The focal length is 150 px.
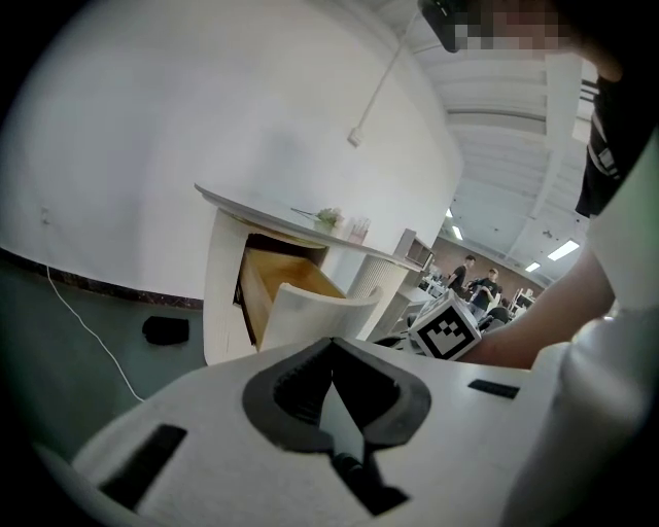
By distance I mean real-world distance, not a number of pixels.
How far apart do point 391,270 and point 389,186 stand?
0.770m

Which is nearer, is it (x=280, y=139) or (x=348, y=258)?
(x=280, y=139)

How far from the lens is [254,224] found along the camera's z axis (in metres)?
0.330

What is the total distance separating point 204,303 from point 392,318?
1.635 metres

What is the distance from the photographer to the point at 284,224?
0.261 m

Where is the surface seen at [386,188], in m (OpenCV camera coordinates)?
(0.478, -0.611, 1.182)

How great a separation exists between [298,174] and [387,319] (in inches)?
63.06

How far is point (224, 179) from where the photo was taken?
614 mm

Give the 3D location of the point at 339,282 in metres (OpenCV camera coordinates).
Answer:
(0.088, 0.184, 1.365)

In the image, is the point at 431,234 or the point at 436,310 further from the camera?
the point at 431,234

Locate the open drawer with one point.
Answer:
[283,283]

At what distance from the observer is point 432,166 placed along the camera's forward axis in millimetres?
1404

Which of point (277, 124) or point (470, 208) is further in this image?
point (470, 208)

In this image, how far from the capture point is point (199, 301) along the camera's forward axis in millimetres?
771

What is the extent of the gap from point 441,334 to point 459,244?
271.83 inches

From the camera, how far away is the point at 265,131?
0.601 metres

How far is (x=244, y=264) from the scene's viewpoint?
0.367 metres

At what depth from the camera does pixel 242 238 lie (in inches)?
13.55
